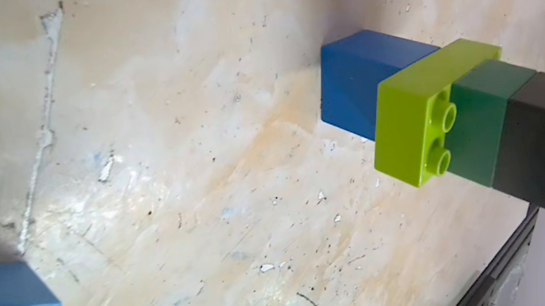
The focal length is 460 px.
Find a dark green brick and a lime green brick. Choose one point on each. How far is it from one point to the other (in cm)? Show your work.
Dark green brick: pixel (480, 92), depth ≈ 14.9 cm
Lime green brick: pixel (416, 109), depth ≈ 14.5 cm
Difference in the image plane ≈ 2.2 cm
Depth difference = 14.9 - 14.5 = 0.4 cm
Total distance = sqrt(difference in the image plane^2 + depth difference^2) = sqrt(2.2^2 + 0.4^2) = 2.2 cm
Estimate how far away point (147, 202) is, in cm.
13.9
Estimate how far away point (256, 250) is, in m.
0.187
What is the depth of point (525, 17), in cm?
40.5
